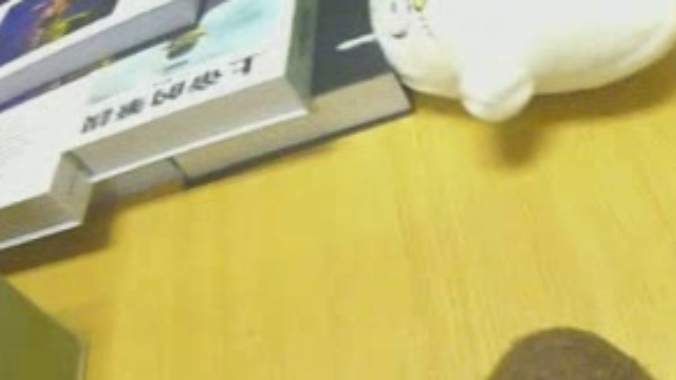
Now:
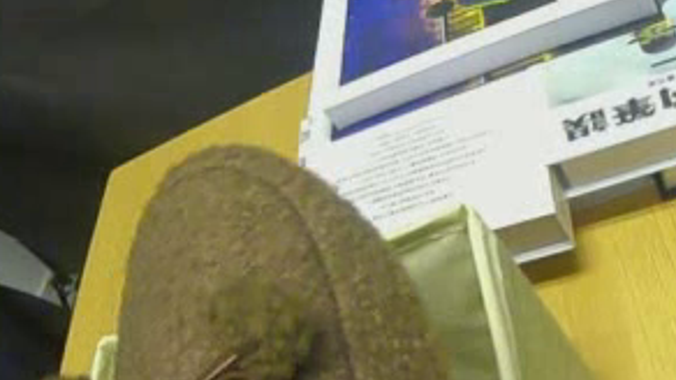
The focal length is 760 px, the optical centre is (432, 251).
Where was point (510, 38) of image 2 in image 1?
[75, 45]
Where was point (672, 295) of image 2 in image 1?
[159, 271]
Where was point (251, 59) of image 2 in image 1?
out of view
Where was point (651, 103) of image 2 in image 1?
[144, 101]
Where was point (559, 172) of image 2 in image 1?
[74, 160]
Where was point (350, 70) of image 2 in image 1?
out of view
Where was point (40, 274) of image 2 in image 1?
out of view
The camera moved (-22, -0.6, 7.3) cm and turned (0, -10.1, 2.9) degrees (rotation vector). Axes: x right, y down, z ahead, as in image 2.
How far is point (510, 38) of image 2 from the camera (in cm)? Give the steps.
In image 1: (75, 45)
Lens distortion: too large to triangulate
Estimated depth ≈ 43.9 cm
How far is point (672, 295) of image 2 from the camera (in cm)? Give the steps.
In image 1: (159, 271)
Lens distortion: too large to triangulate
Estimated depth ≈ 39.5 cm
